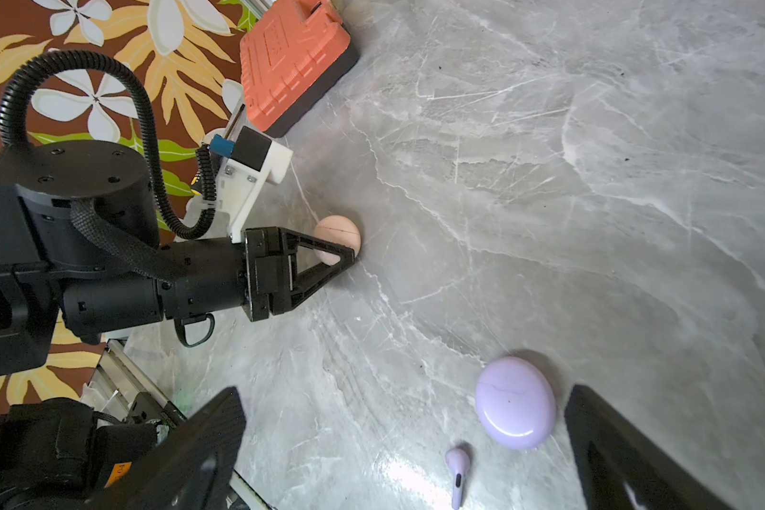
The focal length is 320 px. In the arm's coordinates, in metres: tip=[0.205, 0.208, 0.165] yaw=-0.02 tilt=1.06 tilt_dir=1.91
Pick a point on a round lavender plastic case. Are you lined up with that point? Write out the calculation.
Round lavender plastic case: pixel (516, 402)
Going straight down, the gripper lands at: (520, 407)
Gap right in the image ≈ -0.002 m
Gap up in the image ≈ 0.003 m
Image right, in the arm's axes = (cos(yaw), sin(yaw)) = (cos(-0.02), sin(-0.02)) = (1.000, -0.020)
Image up, in the arm's axes = (-sin(yaw), cos(yaw)) = (0.020, 1.000)
Move = gap right · image right + gap up · image up = -0.002 · (1.000, -0.020) + 0.003 · (0.020, 1.000) = (-0.002, 0.003) m
Target = tip + move = (0.205, 0.208) + (-0.002, 0.003) = (0.203, 0.211) m
Length of the move = √((-0.002)² + 0.003²) = 0.004 m
Lined up (within 0.02 m)? 0.004 < 0.02, so yes
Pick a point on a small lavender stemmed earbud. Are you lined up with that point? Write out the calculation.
Small lavender stemmed earbud: pixel (457, 474)
Going straight down, the gripper lands at: (520, 407)
Gap right in the image ≈ -0.047 m
Gap up in the image ≈ -0.035 m
Image right, in the arm's axes = (cos(yaw), sin(yaw)) = (cos(-0.02), sin(-0.02)) = (1.000, -0.020)
Image up, in the arm's axes = (-sin(yaw), cos(yaw)) = (0.020, 1.000)
Move = gap right · image right + gap up · image up = -0.047 · (1.000, -0.020) + (-0.035) · (0.020, 1.000) = (-0.048, -0.034) m
Target = tip + move = (0.205, 0.208) + (-0.048, -0.034) = (0.157, 0.174) m
Length of the move = √((-0.048)² + (-0.034)²) = 0.059 m
Lined up (within 0.02 m)? 0.059 ≥ 0.02, so no
